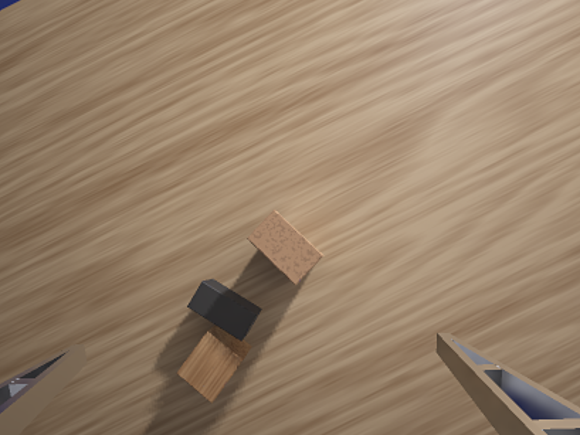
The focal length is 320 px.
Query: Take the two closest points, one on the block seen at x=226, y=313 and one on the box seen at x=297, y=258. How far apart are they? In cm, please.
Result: 4
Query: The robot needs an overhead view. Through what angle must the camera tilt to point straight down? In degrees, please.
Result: 8
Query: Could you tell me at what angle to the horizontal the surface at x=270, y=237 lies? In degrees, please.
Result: 0
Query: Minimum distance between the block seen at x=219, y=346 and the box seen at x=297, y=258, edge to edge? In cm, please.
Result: 7
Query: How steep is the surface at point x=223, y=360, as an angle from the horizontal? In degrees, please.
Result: 0
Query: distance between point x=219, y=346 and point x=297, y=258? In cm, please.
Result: 10
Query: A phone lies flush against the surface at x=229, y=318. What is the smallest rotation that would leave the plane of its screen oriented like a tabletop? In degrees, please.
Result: 0
